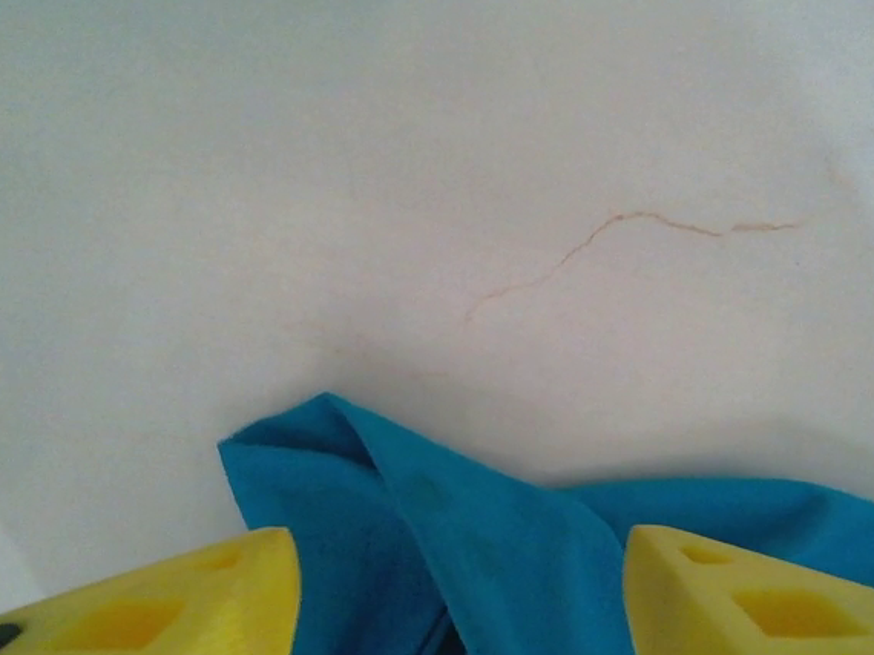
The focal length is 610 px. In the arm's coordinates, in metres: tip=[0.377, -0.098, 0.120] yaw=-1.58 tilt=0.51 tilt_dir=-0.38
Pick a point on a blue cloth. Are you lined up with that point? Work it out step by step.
Blue cloth: pixel (460, 580)
Spot straight below the gripper: (403, 461)
Error right in the image ≈ 0.015 m
Error up in the image ≈ -0.034 m
Image right, in the arm's axes = (cos(yaw), sin(yaw)) = (cos(-1.58), sin(-1.58)) = (-0.009, -1.000)
Image up, in the arm's axes = (-sin(yaw), cos(yaw)) = (1.000, -0.009)
Move = error right × image right + error up × image up = 0.015 × (-0.009, -1.000) + (-0.034) × (1.000, -0.009) = (-0.034, -0.015) m
New position = tip + move = (0.377, -0.098) + (-0.034, -0.015) = (0.343, -0.113) m
Length of the move = √((-0.034)² + (-0.015)²) = 0.037 m
Lined up (within 0.02 m)? 0.037 ≥ 0.02, so no
